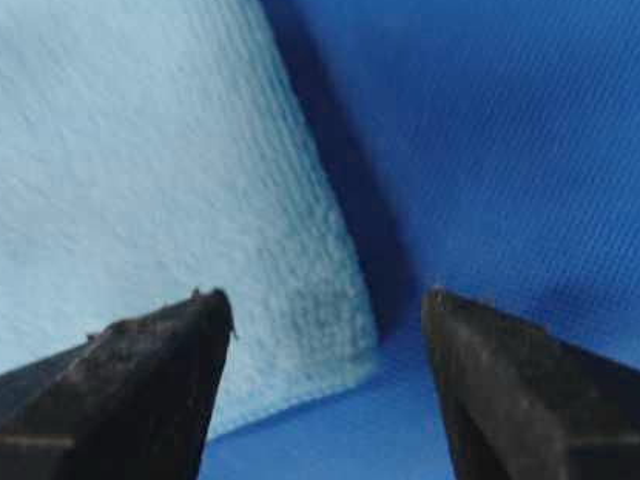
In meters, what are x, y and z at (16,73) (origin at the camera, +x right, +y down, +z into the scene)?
(-0.061, -0.034, 0.205)

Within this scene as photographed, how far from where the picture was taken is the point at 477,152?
19.7 centimetres

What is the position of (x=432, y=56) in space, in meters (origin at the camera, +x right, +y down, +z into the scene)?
(0.022, -0.036, 0.198)

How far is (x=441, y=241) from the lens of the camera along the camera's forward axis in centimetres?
19.8

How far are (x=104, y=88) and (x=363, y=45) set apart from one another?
52mm

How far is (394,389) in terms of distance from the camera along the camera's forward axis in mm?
200

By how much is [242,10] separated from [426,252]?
6.0 cm

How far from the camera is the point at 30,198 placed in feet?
0.669

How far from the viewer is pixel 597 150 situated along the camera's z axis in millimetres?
195

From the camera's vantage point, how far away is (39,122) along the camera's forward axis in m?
0.204

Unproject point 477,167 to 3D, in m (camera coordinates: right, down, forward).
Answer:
(0.031, -0.014, 0.197)

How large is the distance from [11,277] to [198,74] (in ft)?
0.183

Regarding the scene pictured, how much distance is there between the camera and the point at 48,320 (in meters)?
0.203

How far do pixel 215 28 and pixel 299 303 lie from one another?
0.056 m

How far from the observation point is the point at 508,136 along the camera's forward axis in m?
0.197

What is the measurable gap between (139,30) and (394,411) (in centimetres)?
9.1

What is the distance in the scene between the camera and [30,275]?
0.204 m

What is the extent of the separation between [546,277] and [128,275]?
0.083m
